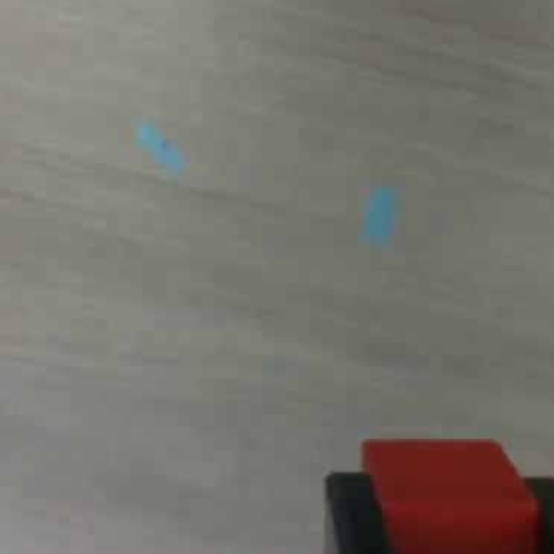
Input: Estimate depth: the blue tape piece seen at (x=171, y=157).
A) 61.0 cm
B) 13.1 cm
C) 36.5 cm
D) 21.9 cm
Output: C) 36.5 cm
